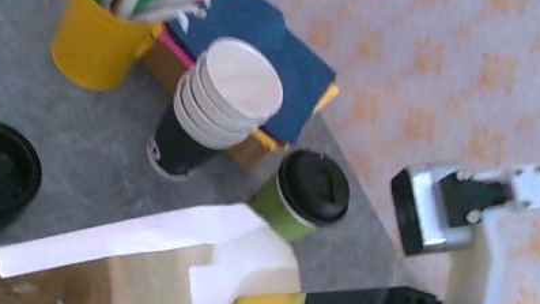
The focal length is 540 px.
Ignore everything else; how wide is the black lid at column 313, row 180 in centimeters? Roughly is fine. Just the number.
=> 9
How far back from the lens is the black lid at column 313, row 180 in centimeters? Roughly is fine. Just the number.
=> 55
